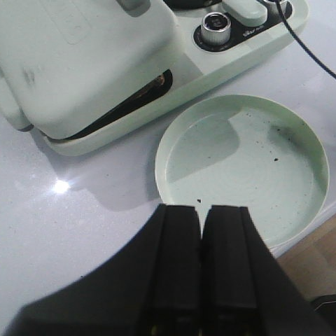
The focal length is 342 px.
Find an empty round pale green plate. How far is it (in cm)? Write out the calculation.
Position in the image: (183, 136)
Opposite edges: (164, 133), (326, 196)
Apparent span = sqrt((326 - 164)^2 + (196 - 133)^2) = 174 px
Real span ≈ 18.5 cm
Depth = focal length * real span / apparent span = 342 * 18.5 / 174 = 36.4 cm
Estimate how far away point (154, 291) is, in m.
0.074
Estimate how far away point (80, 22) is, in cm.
32.4
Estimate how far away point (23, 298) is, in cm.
32.4
